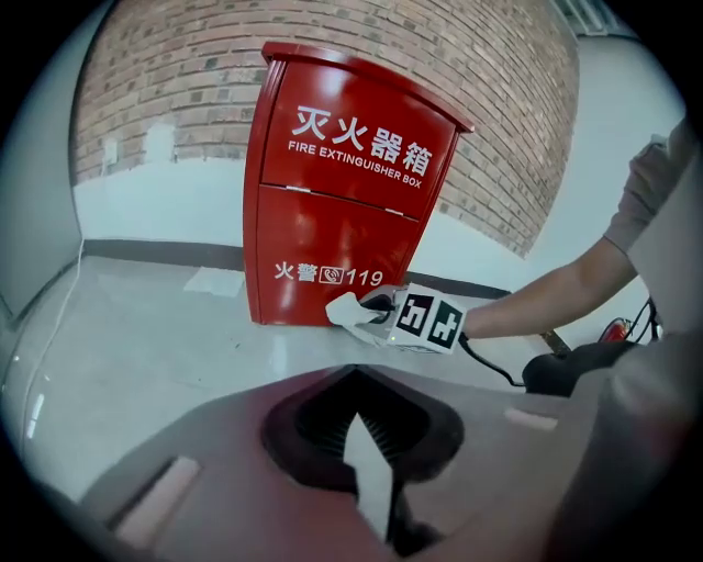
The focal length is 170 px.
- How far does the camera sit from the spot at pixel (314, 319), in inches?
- 15.4 in
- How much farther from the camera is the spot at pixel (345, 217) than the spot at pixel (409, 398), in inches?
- 8.2 in
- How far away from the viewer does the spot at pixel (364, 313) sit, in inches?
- 12.1 in
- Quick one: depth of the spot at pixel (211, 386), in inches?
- 8.8 in
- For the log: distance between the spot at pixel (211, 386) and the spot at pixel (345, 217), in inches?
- 15.7 in
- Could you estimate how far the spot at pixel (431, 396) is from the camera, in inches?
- 2.4 in
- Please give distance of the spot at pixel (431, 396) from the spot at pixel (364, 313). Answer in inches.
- 9.7 in
